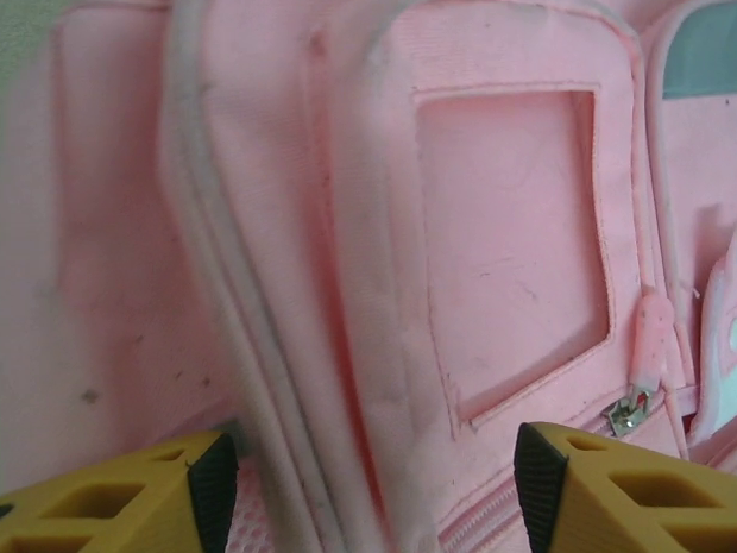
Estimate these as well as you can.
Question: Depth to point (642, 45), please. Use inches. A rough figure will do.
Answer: 6 inches

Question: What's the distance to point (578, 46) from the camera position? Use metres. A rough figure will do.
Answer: 0.12 metres

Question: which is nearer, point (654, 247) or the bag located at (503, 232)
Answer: the bag located at (503, 232)

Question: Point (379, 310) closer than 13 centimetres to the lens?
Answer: yes

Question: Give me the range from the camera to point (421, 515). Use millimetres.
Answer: 96 millimetres

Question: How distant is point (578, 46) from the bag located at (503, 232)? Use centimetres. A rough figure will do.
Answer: 5 centimetres

